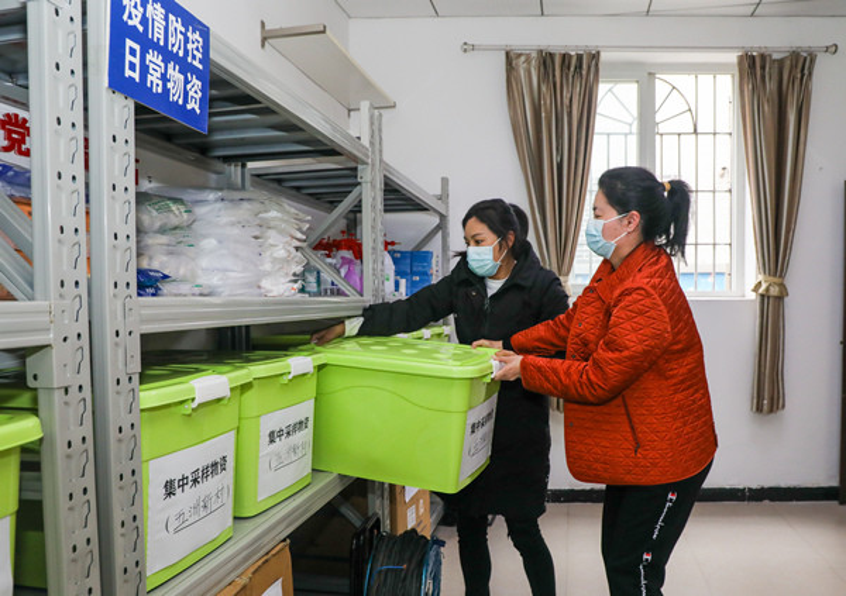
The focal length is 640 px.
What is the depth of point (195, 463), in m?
1.04
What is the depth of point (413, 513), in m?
2.32
